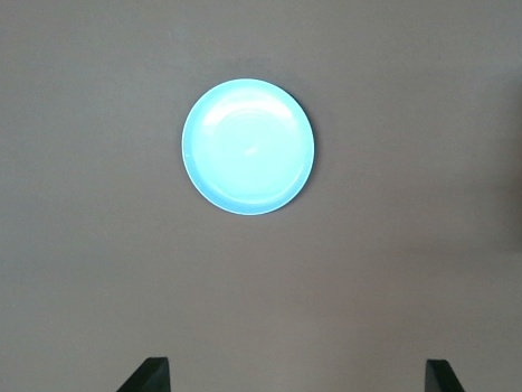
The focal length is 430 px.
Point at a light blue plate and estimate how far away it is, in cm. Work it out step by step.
Position in the image: (247, 137)
Opposite edges: (248, 80), (248, 214)
Size in the image = 214 - 80 = 134 px
Physical size ≈ 18.4 cm
Depth = focal length · physical size / size in the image = 430 · 18.4 / 134 = 59.0 cm
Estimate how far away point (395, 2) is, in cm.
56.7
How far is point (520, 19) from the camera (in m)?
0.56
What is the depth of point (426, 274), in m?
0.63
